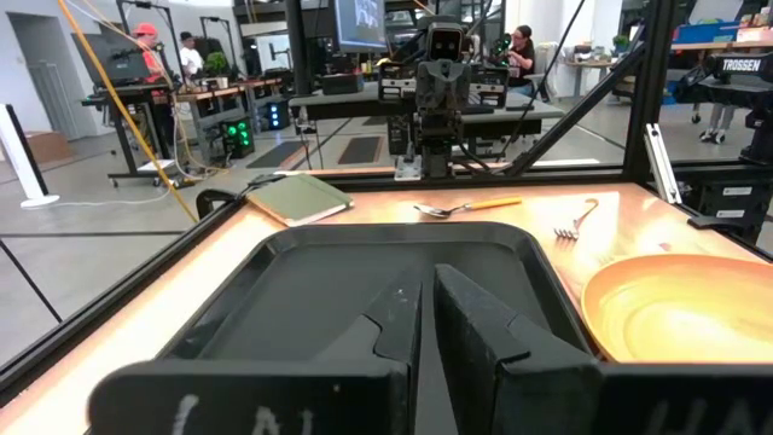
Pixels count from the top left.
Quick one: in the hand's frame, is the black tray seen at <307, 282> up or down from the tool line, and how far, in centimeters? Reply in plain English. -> The gripper's vertical error to the black tray seen at <307, 282>, expressed in its own frame, is 16.6 cm down.
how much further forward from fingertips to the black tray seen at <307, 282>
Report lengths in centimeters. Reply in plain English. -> The black tray seen at <307, 282> lies ahead of the gripper tips, along the gripper axis, by 30.5 cm.
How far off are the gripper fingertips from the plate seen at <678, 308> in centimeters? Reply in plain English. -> The plate lies roughly 36.6 cm from the fingertips.
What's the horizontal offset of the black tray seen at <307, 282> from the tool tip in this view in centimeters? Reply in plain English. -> Measured sideways from the fingers, the position of the black tray seen at <307, 282> is 10.7 cm to the left.
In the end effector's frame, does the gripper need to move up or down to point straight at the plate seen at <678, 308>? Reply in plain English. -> In the end effector's frame, pointing straight at the plate seen at <678, 308> requires the gripper to move down.
